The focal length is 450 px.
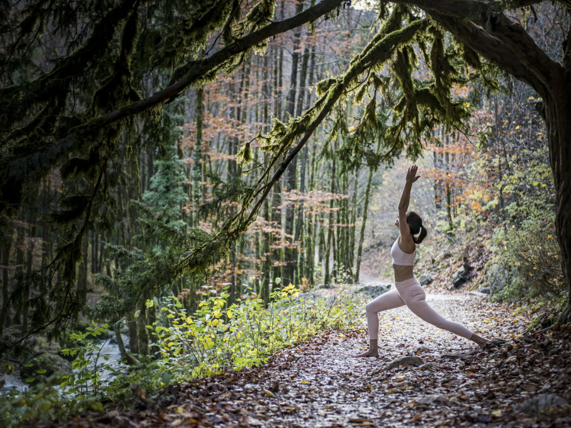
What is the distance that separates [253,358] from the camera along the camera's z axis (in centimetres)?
615

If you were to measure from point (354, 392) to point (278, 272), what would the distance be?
10871 mm

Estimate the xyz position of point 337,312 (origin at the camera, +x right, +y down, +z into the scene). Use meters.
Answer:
(1.10, 2.08, 9.40)

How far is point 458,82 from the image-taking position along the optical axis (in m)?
7.94

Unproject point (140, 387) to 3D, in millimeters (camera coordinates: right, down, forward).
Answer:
(-1228, 1467, 3775)

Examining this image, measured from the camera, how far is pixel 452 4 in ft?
16.0

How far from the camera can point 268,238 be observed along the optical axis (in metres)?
15.8

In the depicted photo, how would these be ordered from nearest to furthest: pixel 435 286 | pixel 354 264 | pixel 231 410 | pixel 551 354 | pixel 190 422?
pixel 190 422 → pixel 231 410 → pixel 551 354 → pixel 435 286 → pixel 354 264

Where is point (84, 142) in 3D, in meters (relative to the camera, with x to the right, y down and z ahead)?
(-1.85, -0.66, 4.10)

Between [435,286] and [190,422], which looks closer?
[190,422]

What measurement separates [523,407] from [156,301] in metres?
7.92

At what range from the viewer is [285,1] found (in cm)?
1423

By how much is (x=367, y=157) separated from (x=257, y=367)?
457 centimetres

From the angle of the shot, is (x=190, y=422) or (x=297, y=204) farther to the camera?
(x=297, y=204)

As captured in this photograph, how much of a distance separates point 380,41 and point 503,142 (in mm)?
8698

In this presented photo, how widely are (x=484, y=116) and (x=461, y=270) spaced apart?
6412 mm

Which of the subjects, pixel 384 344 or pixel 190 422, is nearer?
pixel 190 422

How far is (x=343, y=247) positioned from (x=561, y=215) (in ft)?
55.7

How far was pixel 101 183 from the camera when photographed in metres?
5.53

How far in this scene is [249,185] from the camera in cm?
601

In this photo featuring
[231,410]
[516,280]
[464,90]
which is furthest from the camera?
[464,90]

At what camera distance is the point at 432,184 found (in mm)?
22729

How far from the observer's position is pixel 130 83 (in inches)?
196
